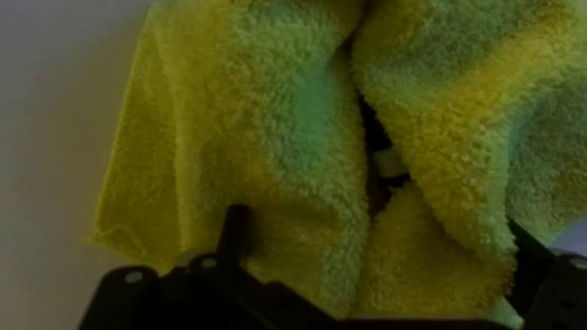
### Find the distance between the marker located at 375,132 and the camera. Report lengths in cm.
About 14.5 cm.

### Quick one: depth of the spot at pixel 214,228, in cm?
About 14.9 cm.

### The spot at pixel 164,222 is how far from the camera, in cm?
About 17.4 cm.

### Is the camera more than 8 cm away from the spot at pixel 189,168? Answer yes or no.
Yes.

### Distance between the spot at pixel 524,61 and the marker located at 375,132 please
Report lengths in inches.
About 1.9 in.

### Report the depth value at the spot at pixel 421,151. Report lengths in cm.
About 12.9 cm.

